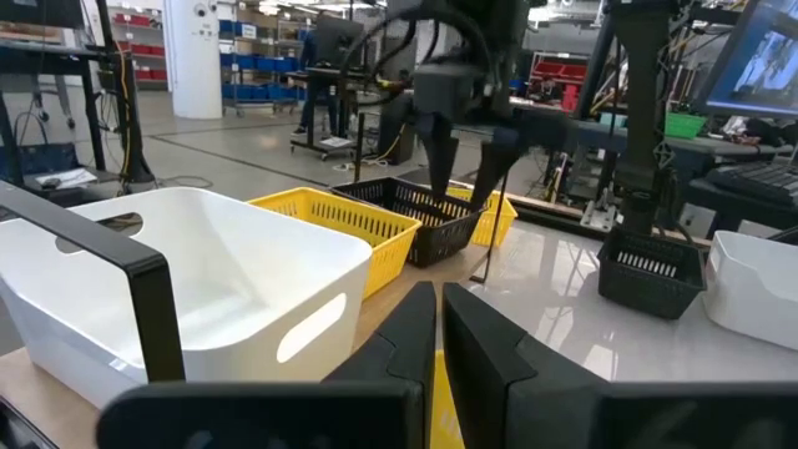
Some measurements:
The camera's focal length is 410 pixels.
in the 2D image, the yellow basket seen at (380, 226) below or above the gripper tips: above
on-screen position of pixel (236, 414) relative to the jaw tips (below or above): below
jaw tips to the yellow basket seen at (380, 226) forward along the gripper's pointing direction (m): 0.35
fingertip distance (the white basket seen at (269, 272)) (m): 0.26
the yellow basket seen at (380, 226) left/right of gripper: left
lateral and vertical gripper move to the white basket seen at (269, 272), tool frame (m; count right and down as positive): (-0.12, 0.10)
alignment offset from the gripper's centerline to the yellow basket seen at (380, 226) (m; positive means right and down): (-0.04, 0.10)
